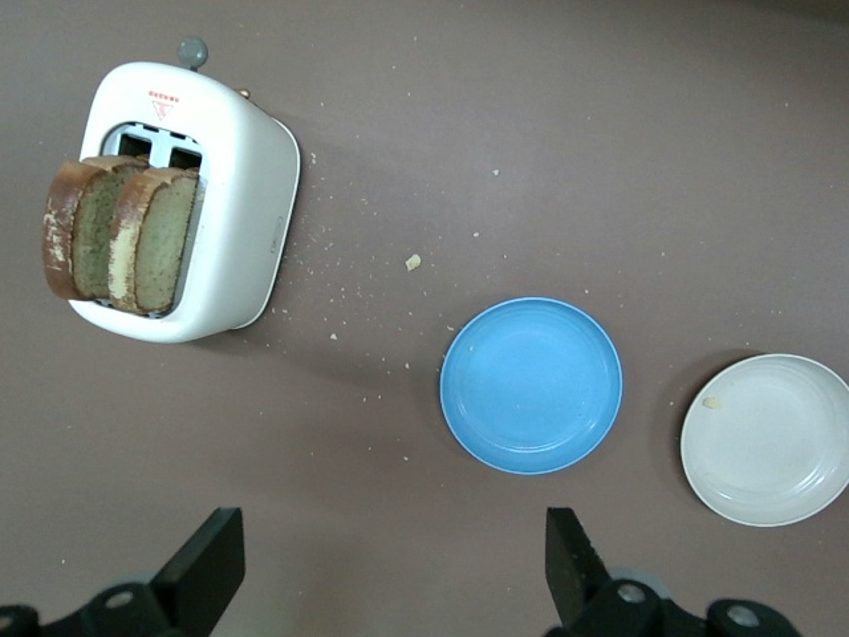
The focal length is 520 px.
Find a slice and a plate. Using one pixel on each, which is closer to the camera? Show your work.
Slice: at (157, 199), depth ≈ 35.3 cm
Plate: at (532, 370), depth ≈ 57.5 cm
Comparison: 35.3 < 57.5
Closer: slice
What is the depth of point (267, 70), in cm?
54.3
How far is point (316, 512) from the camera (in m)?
0.610
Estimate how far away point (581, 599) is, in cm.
11.3
